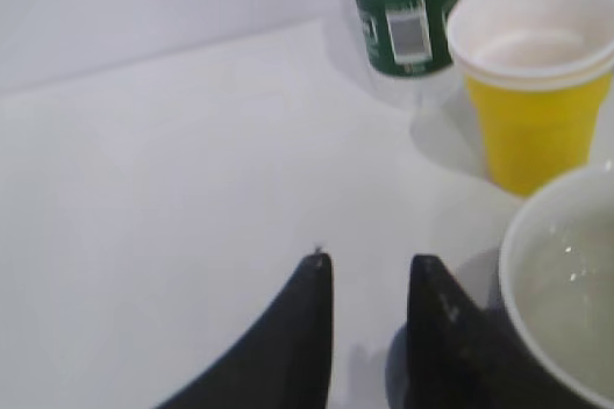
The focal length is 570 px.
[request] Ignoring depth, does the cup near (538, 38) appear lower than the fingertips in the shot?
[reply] no
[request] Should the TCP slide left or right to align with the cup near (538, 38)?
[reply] right
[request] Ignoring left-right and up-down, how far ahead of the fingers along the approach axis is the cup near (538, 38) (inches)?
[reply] 6.7
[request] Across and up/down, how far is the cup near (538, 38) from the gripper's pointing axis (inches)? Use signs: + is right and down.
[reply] (3.2, -1.0)
